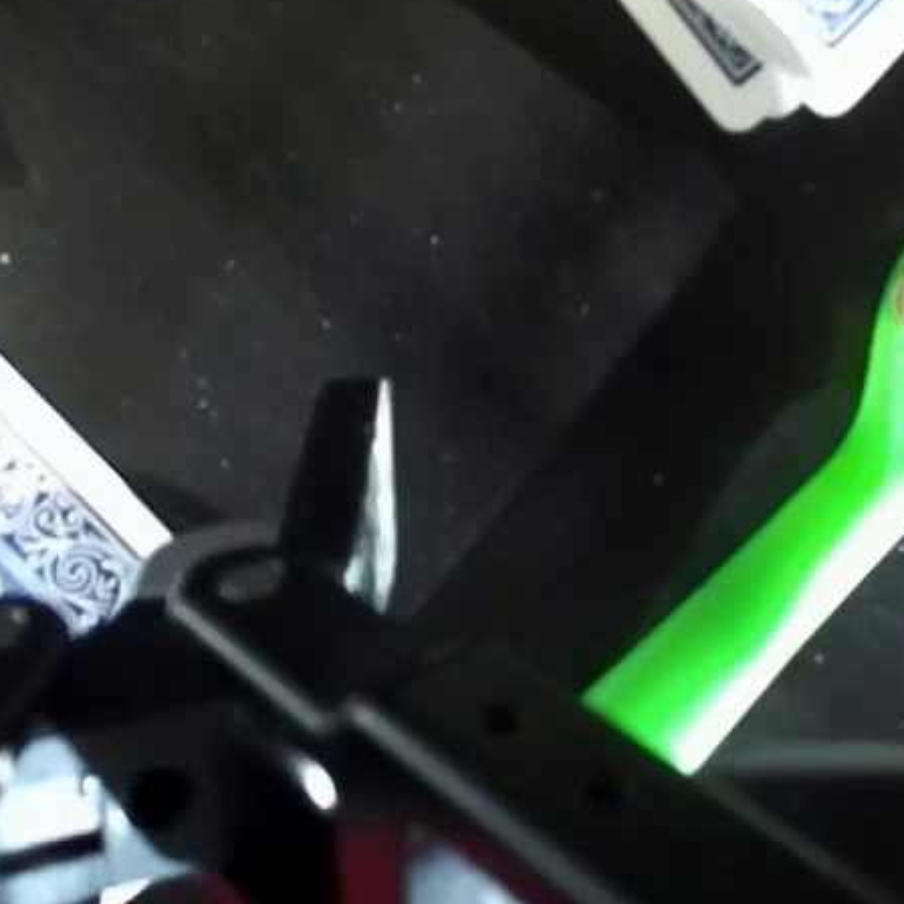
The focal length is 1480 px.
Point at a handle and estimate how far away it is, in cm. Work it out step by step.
Position in the image: (674, 695)
Edge pixels: (749, 542), (824, 618)
Apparent span = sqrt((824 - 749)**2 + (618 - 542)**2) = 107 px
True span ~ 1.3 cm
Depth = focal length * true span / apparent span = 1480 * 1.3 / 107 = 18.0 cm
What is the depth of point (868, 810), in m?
0.090
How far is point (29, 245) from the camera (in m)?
0.183
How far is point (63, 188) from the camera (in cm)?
18.2
